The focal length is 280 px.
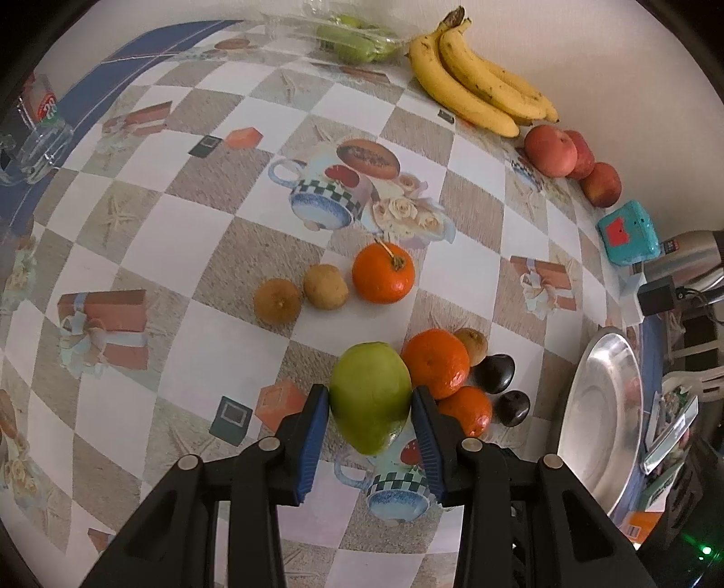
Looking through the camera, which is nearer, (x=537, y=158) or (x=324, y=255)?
(x=324, y=255)

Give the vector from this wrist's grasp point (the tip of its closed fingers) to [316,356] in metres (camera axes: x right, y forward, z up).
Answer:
(-0.028, 0.027, 0.013)

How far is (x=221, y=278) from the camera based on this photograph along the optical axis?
0.150 meters

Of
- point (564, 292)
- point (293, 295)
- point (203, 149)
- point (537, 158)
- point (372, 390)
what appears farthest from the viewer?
point (537, 158)

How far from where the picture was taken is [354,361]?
0.117 meters

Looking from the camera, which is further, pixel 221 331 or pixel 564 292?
pixel 564 292

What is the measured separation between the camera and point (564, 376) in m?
0.213

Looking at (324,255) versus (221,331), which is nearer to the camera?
(221,331)

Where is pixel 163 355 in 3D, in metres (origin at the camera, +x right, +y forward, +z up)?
(-0.119, 0.130, -0.022)

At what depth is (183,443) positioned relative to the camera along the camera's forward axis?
124mm

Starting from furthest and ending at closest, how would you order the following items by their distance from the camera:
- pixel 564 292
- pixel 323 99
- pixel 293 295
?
1. pixel 564 292
2. pixel 323 99
3. pixel 293 295

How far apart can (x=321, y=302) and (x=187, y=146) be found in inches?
6.98

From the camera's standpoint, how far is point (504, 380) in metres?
0.169

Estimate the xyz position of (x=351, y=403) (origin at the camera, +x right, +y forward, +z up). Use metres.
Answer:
(-0.006, 0.112, -0.035)

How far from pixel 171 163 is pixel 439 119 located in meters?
0.258

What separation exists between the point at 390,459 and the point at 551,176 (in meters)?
0.371

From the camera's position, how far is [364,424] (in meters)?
0.111

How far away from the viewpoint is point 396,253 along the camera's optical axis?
152 mm

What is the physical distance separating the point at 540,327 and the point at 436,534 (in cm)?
19.0

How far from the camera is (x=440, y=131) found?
227mm

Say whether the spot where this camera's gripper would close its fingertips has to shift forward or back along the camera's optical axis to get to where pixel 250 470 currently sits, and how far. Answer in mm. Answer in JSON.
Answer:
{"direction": "back", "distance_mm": 67}

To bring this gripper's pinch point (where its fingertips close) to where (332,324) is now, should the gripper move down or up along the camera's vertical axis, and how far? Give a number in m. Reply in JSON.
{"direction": "up", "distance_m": 0.031}

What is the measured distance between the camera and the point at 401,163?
0.205m

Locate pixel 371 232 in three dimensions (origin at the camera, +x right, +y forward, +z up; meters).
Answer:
(0.003, 0.184, 0.059)

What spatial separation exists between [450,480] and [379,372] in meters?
0.056

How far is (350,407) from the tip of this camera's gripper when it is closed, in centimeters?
2.0

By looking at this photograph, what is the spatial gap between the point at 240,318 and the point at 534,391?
0.751ft
